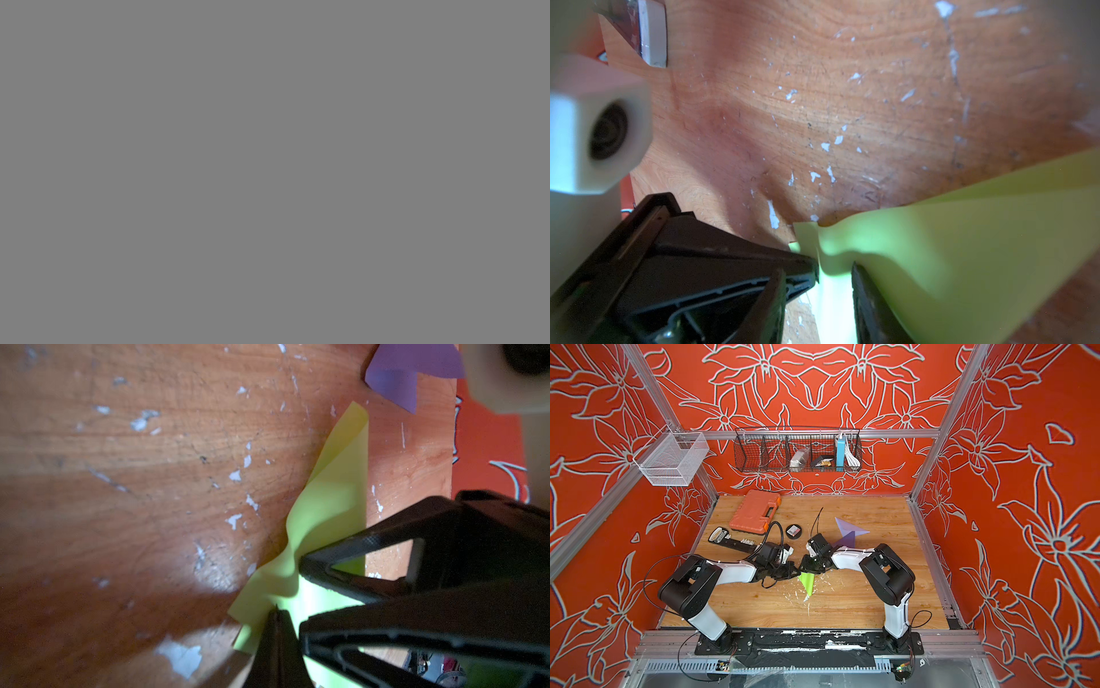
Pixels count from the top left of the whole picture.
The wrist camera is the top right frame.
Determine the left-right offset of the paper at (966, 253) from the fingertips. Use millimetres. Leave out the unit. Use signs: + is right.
51
